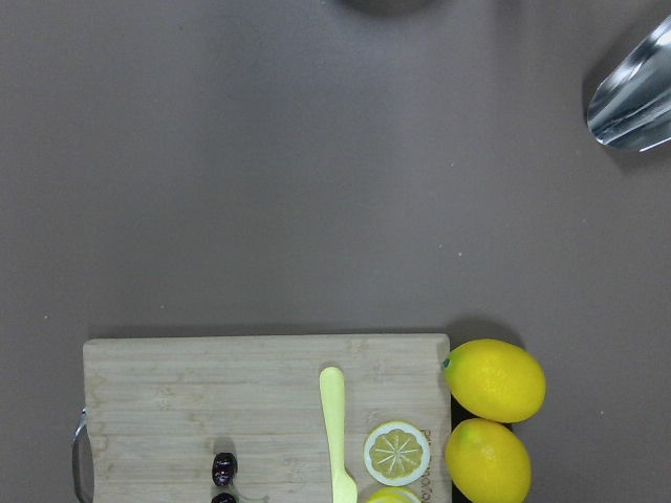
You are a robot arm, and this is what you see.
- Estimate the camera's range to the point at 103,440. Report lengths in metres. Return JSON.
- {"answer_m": 0.444}
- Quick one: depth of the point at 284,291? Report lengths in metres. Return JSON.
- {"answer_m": 0.450}
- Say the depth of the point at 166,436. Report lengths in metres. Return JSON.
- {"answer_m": 0.444}
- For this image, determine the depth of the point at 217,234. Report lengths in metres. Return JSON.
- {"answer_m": 0.449}
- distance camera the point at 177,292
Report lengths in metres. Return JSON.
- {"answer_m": 0.453}
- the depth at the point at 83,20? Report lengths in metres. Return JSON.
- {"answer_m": 0.443}
